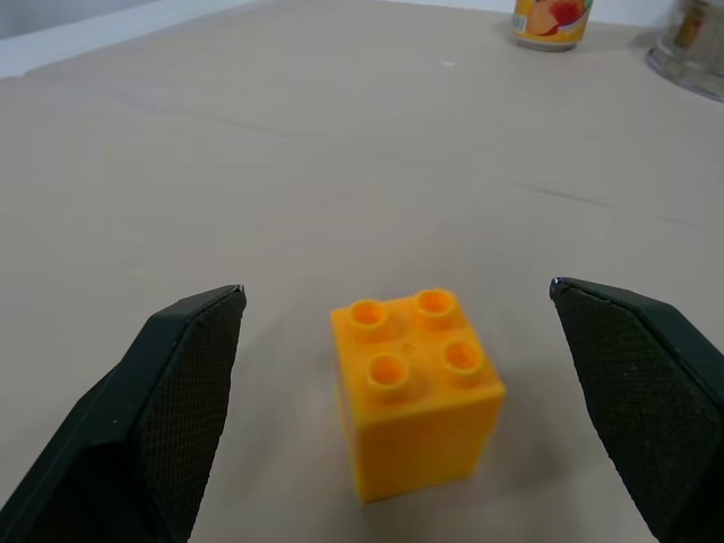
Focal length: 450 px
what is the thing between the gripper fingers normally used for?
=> building things in play
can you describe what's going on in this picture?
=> a gripper with two dark, textured fingers is open on either side of a yellow-orange toy block with four round studs on top. the block sits on a plain pale surface. in the background there's a container with a fruit picture on it and a see-through object at the edge.
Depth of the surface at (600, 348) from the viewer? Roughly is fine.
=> 8 cm
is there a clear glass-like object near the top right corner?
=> yes, there's a clear, round-based object partly in view up there.
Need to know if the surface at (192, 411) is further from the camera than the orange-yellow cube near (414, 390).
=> no
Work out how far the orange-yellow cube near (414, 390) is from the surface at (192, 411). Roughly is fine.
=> 4 cm
